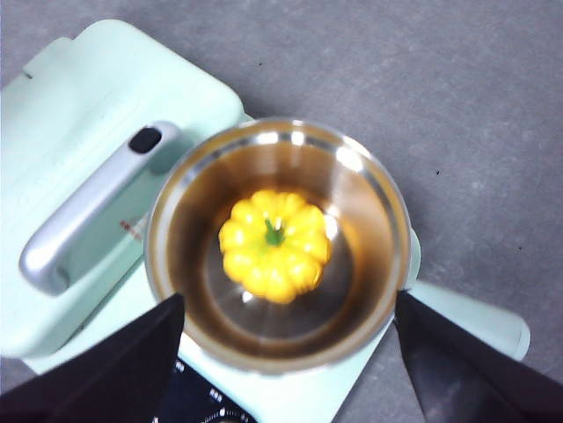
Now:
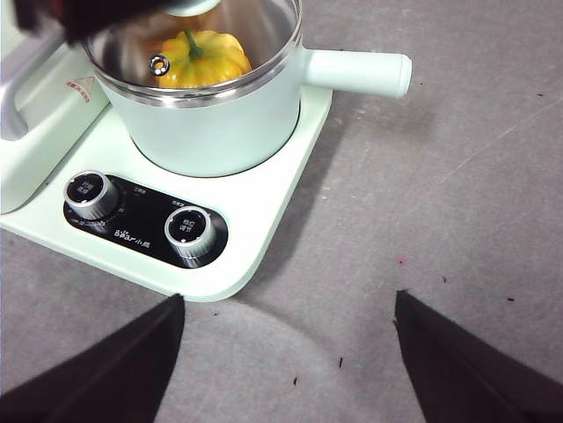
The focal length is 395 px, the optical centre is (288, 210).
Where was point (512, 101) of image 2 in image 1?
out of view
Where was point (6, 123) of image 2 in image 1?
[47, 284]
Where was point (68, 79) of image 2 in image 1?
[123, 218]
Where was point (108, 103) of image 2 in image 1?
hidden
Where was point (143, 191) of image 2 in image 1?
[181, 368]
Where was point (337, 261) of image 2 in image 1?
out of view
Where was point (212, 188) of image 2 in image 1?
[254, 383]
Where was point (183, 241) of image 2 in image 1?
out of view
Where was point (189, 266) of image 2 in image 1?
out of view
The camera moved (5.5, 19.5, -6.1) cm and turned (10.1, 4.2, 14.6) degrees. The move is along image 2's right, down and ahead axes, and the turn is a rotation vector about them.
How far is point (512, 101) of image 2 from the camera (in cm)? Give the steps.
Match in image 1: out of view, so can't triangulate
Estimated depth ≈ 43.0 cm
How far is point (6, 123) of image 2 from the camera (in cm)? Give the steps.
Match in image 1: (47, 284)
Lens distortion: small
Corrected for the turn = (47, 284) rotated by (-10.1, -4.2, -14.6) degrees = (27, 435)
Parallax in y = 435 − 123 = 312 px
Pixels from centre = 435 − 210 = 225 px
Depth = (focal length × move down − pixels from centre × move ahead) / parallax = (395 × 19.5 − 225 × (-6.1)) / 312 = (7702.5 − (-1372.5)) / 312 = 9075 / 312 = 29.1 cm
